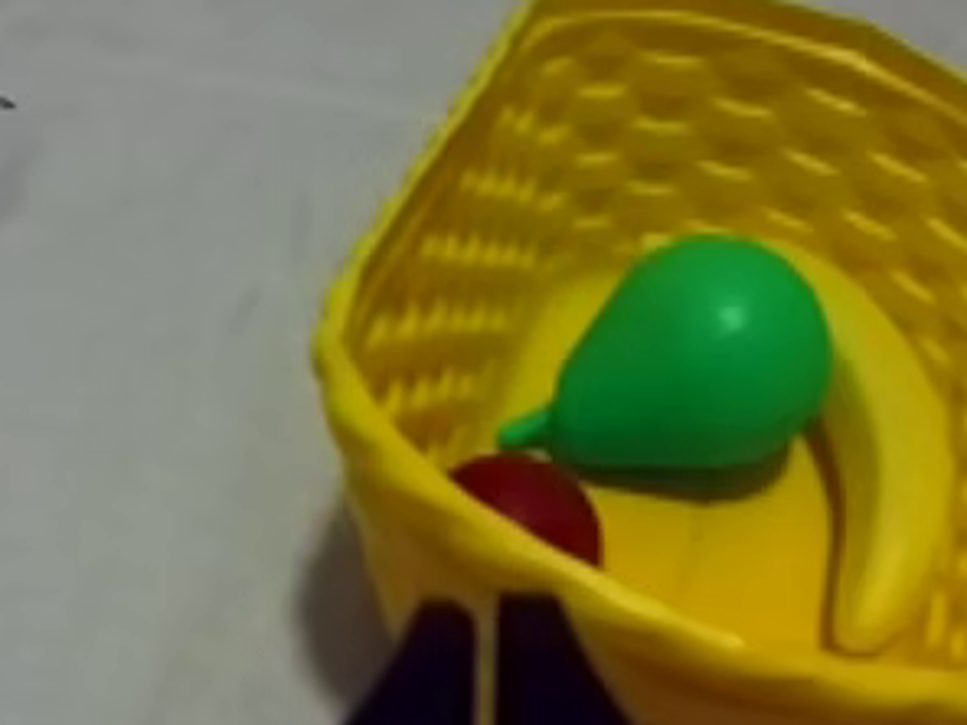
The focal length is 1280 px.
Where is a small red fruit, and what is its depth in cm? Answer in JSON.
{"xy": [540, 481], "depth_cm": 29.5}
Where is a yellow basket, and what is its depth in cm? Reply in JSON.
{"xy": [687, 109], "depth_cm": 37.4}
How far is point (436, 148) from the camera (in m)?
0.274
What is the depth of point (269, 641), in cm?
30.0
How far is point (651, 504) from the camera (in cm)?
35.0
